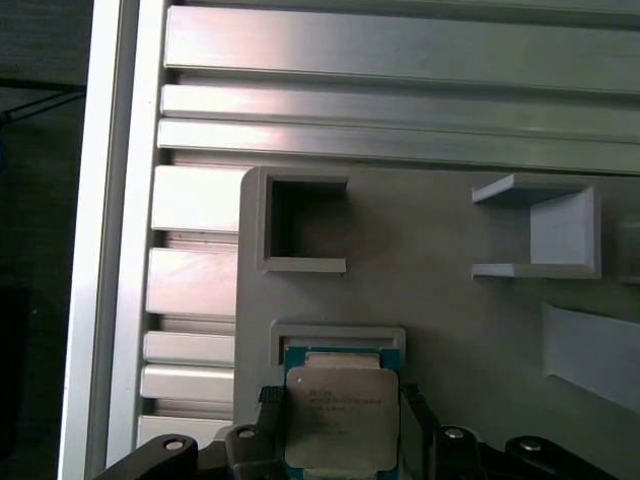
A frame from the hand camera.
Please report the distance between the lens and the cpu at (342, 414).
around 14.8 centimetres
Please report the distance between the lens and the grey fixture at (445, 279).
around 18.5 centimetres
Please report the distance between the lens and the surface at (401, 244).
around 18.5 centimetres
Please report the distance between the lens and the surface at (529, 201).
around 17.3 centimetres
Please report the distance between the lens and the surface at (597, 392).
around 15.1 centimetres
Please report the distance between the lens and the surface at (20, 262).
around 103.7 centimetres
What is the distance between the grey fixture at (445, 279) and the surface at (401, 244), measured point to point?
around 2.6 centimetres
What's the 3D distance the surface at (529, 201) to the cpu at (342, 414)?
around 11.8 centimetres
